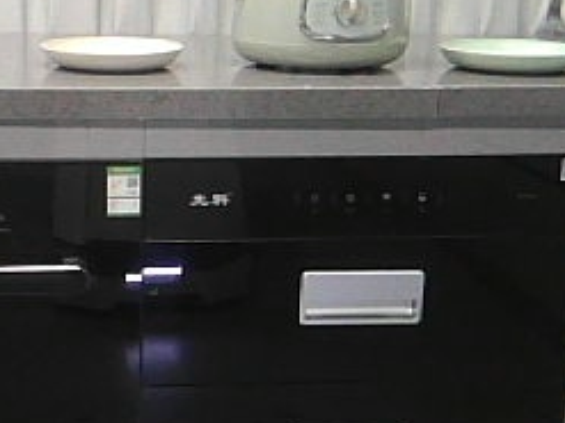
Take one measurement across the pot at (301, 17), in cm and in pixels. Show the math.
Actual size ≈ 23.0 cm
Edge pixels: (235, 19), (408, 16)
Size in pixels = √((408 − 235)² + (19 − 16)²) = 173 px
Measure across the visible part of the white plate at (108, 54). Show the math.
Actual size ≈ 17.1 cm
Edge pixels: (49, 54), (177, 54)
Size in pixels = 177 − 49 = 128 px
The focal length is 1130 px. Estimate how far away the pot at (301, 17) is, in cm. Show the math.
Distance from the camera = focal length × actual size ÷ size in pixels = 1130 × 23.0 ÷ 173 = 150.2 cm
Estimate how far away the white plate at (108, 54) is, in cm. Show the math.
Distance from the camera = focal length × actual size ÷ size in pixels = 1130 × 17.1 ÷ 128 = 151.0 cm
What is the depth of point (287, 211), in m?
1.461
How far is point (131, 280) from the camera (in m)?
1.470
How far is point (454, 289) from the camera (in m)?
1.511
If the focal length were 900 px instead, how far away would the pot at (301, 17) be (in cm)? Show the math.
Distance from the camera = focal length × actual size ÷ size in pixels = 900 × 23.0 ÷ 173 = 119.7 cm
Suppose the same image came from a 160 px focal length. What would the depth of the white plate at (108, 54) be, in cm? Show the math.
Distance from the camera = focal length × actual size ÷ size in pixels = 160 × 17.1 ÷ 128 = 21.4 cm
